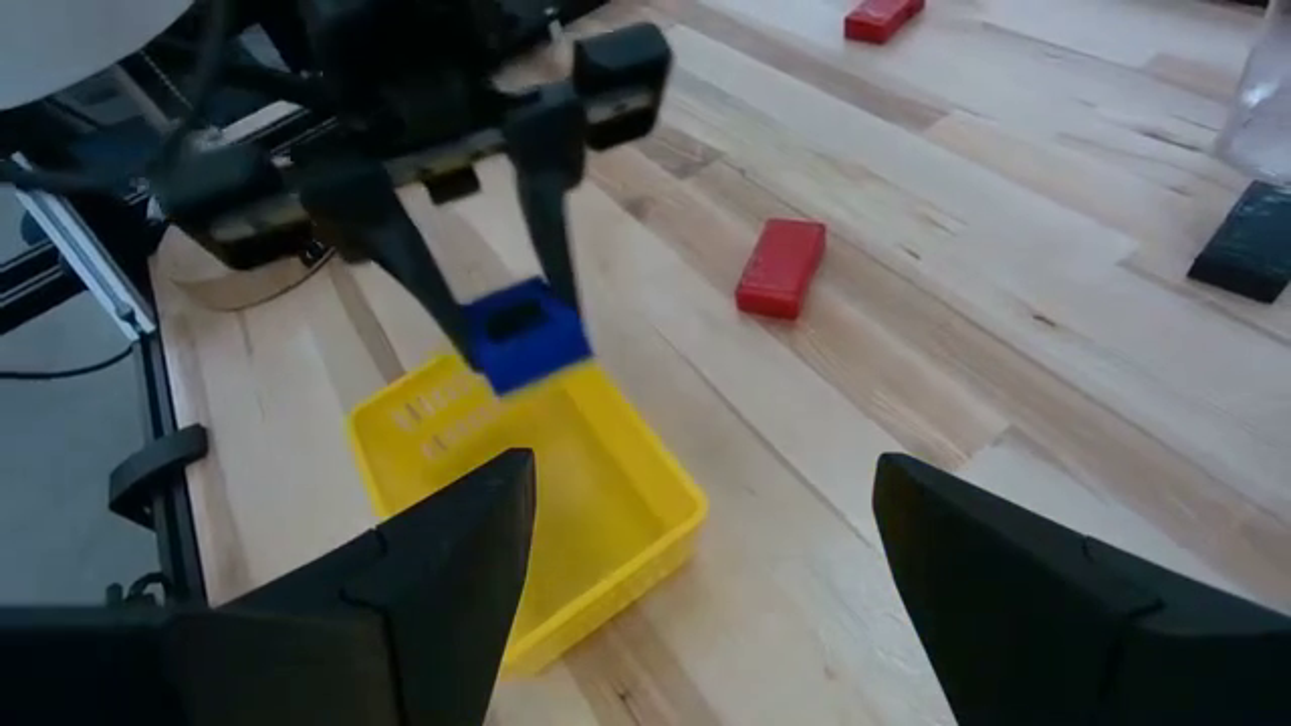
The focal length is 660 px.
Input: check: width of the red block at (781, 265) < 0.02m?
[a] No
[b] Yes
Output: [a]
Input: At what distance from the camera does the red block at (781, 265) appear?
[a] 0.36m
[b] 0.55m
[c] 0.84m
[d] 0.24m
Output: [a]
